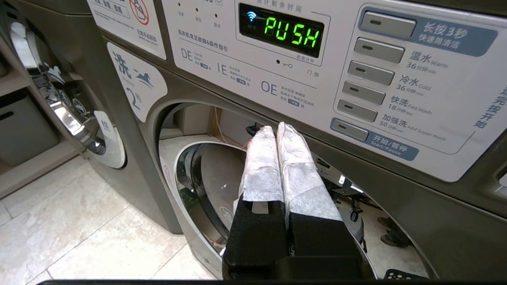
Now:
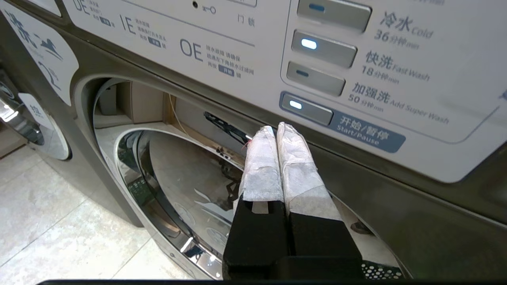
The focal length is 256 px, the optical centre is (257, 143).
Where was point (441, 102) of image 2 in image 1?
[440, 127]
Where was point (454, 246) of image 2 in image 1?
[461, 234]
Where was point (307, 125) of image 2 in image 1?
[349, 140]
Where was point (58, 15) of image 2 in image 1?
[163, 59]
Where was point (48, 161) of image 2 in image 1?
[99, 170]
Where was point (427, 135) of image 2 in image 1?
[433, 148]
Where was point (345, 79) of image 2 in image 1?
[377, 111]
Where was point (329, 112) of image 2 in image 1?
[366, 132]
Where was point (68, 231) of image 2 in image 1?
[112, 234]
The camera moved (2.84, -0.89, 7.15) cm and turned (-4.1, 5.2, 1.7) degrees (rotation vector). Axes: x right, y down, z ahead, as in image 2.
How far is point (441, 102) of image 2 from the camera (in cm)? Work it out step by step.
In image 1: (440, 127)
Lens distortion: small
Without the rotation = (440, 127) rotated by (4.1, -5.2, -1.7) degrees = (407, 105)
Disparity in x = 407 - 441 = -34 px
Pixels from centre = 407 - 257 = 150 px
Depth = (focal length * move right - pixels from centre * move ahead) / disparity = (256 * 2.84 - 150 * 7.15) / (-34) = (727.04 - 1072.5) / (-34) = -345.46 / (-34) = 10.2 cm
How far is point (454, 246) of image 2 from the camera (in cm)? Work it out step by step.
In image 1: (461, 234)
Lens distortion: small
Without the rotation = (461, 234) rotated by (4.1, -5.2, -1.7) degrees = (424, 204)
Disparity in y = 204 - 246 = -42 px
Pixels from centre = 204 - 143 = 61 px
Depth = (focal length * move down - pixels from centre * move ahead) / disparity = (256 * (-0.89) - 61 * 7.15) / (-42) = (-227.84 - 436.15) / (-42) = -663.99 / (-42) = 15.8 cm
